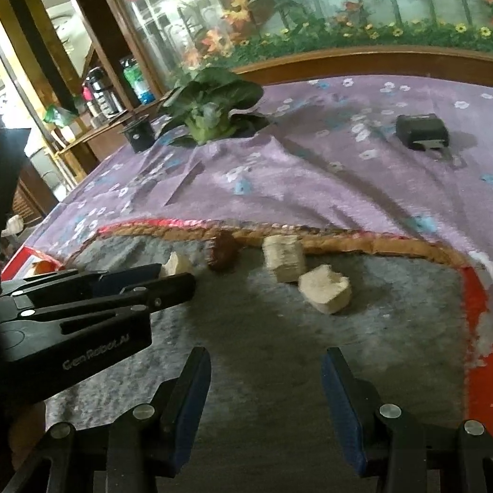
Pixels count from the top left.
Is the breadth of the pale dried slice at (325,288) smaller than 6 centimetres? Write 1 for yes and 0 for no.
1

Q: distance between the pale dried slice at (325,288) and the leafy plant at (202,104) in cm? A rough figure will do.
It comes to 32 centimetres.

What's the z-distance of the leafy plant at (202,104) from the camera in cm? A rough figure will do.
I'd estimate 33 centimetres.

